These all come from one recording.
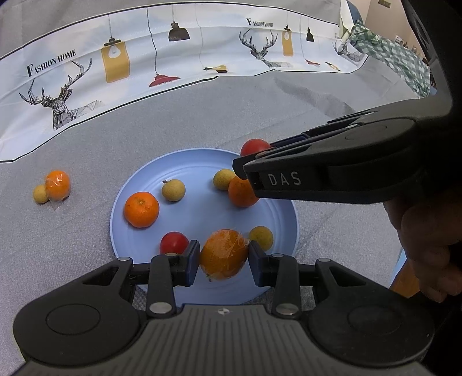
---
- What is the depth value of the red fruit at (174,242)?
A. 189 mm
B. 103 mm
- A
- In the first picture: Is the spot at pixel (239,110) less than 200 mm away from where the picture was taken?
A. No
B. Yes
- A
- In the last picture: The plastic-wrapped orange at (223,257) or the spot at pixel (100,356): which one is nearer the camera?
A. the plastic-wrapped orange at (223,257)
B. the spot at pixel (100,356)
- B
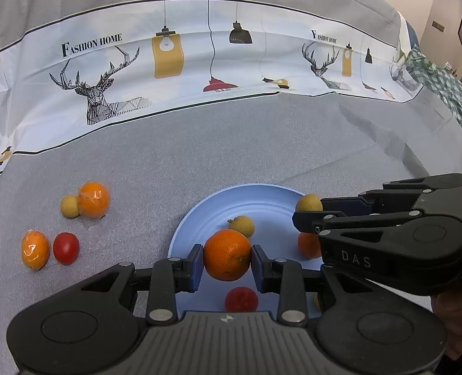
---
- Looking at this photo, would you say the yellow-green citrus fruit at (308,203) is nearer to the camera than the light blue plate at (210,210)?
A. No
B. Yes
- B
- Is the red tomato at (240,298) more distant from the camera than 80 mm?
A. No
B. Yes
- B
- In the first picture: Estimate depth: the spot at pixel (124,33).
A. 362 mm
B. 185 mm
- A
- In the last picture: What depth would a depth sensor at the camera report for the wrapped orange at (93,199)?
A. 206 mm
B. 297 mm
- A
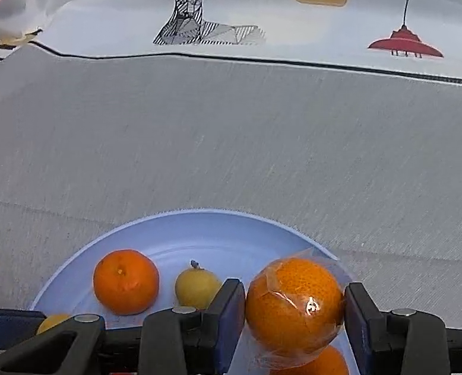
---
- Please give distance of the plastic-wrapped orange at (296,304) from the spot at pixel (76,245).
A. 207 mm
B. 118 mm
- A
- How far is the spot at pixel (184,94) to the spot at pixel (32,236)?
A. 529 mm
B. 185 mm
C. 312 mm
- B
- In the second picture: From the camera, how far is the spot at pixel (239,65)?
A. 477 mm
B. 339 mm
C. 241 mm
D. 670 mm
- A
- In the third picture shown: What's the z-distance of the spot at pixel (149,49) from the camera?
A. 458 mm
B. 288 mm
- A
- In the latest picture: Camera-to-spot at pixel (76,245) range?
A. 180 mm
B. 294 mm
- B
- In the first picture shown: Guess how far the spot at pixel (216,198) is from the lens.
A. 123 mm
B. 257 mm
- B
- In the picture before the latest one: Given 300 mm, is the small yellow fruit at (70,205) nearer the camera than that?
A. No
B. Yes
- B
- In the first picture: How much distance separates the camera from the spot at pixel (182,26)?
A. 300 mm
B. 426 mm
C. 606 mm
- B
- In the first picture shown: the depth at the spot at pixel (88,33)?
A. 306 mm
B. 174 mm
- A
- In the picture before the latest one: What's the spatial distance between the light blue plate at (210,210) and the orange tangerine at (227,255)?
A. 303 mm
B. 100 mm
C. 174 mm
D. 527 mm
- B
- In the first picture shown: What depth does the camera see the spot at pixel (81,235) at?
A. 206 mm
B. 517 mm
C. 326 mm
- A
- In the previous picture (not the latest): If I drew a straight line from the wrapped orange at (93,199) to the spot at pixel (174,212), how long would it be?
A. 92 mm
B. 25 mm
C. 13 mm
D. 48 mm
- A
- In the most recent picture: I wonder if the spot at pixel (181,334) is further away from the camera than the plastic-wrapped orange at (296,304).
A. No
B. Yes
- A
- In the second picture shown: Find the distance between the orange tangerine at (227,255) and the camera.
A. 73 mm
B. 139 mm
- B
